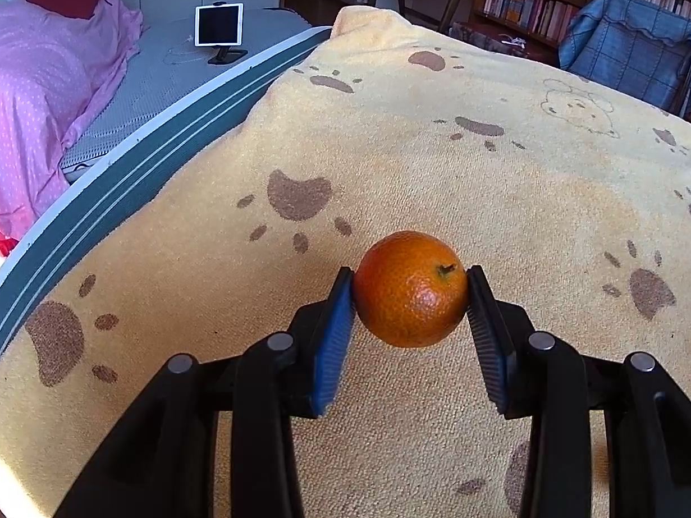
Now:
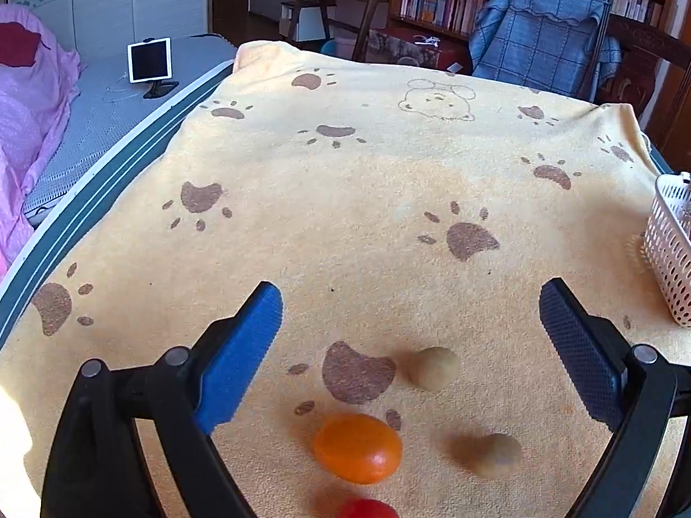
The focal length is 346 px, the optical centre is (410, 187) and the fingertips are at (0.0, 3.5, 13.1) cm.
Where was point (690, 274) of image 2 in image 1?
out of view
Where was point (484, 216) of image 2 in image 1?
[658, 262]
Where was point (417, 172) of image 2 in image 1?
[590, 197]
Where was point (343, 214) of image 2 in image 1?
[515, 248]
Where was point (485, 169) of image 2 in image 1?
[650, 202]
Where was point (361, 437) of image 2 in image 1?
out of view
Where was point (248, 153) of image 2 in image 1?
[371, 140]
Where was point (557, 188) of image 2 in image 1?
out of view
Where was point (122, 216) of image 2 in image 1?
[174, 210]
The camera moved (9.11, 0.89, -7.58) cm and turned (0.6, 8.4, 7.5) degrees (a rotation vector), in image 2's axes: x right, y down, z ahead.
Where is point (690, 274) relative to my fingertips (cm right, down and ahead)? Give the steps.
Same point in image 1: out of view, so can't triangulate
Depth by eye ≈ 20.1 cm
Right of the camera ≈ 22.2 cm
Down from the camera ≈ 6.9 cm
Offset = (right, down, depth) − fingertips = (22.2, 6.9, 20.1) − (0.0, 3.5, 13.1) = (22.2, 3.4, 7.0) cm
Would the fingertips close on that exact spot? no
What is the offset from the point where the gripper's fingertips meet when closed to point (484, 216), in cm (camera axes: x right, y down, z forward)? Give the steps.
Same point in image 1: (658, 262)
Lens distortion: too large to triangulate
Depth by eye ≈ 30.1 cm
Right of the camera = (x − centre x) × depth / focal length = (484 − 410) × 30.1 / 346 = 6.4 cm
Down from the camera = (y − centre y) × depth / focal length = (216 − 187) × 30.1 / 346 = 2.5 cm
Offset = (right, down, depth) − fingertips = (6.4, 2.5, 30.1) − (0.0, 3.5, 13.1) = (6.4, -1.0, 17.0) cm
Would the fingertips close on that exact spot? no
